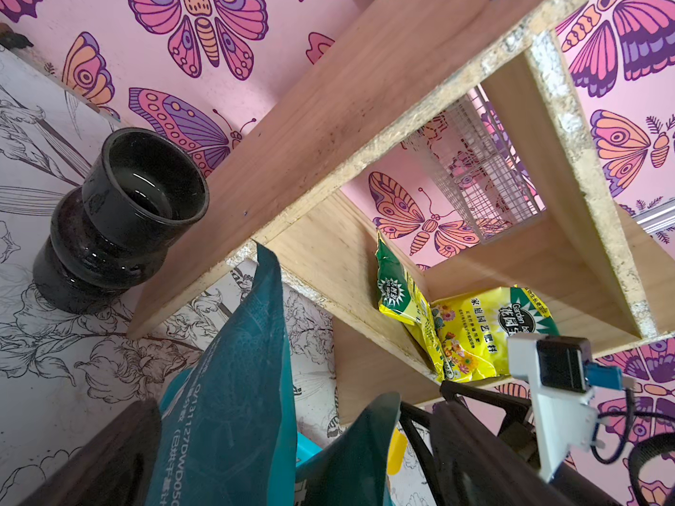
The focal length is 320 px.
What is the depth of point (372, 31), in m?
0.28
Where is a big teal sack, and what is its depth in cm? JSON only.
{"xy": [342, 497], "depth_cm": 14.4}
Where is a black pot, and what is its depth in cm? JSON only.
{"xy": [154, 194], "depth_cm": 31.9}
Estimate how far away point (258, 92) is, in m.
0.50
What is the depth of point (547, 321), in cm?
39.5
